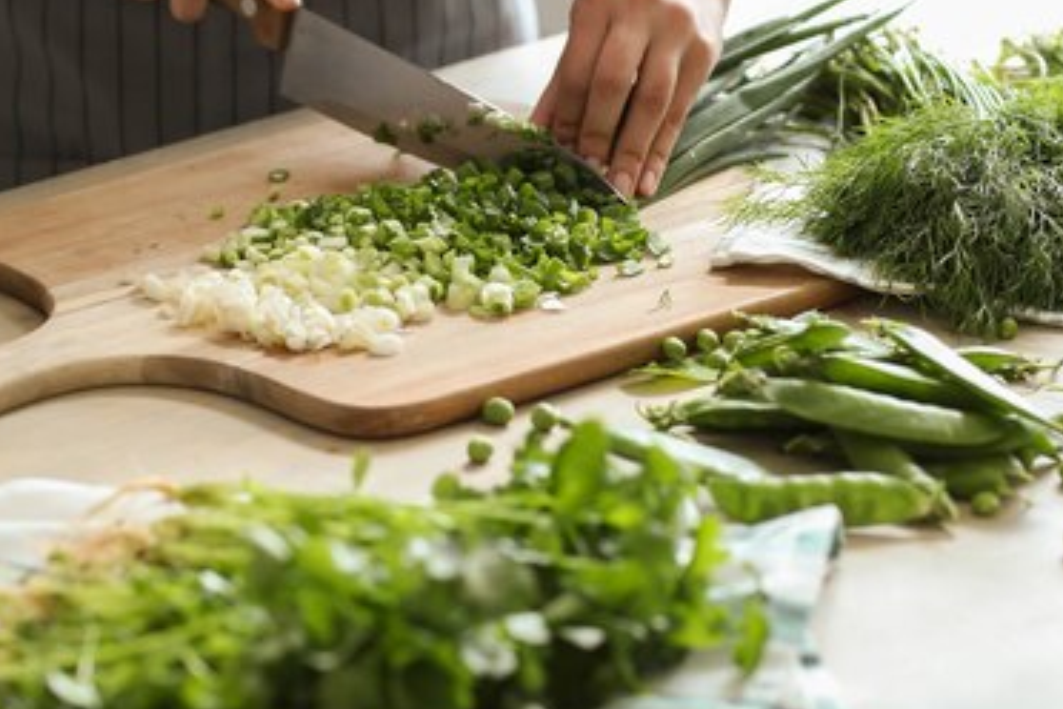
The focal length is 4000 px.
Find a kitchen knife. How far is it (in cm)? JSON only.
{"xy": [381, 87], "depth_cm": 177.7}
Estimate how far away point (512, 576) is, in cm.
130.7
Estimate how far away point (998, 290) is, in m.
1.640
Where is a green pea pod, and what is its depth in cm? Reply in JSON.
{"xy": [884, 415], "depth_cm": 150.6}
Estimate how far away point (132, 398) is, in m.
1.605
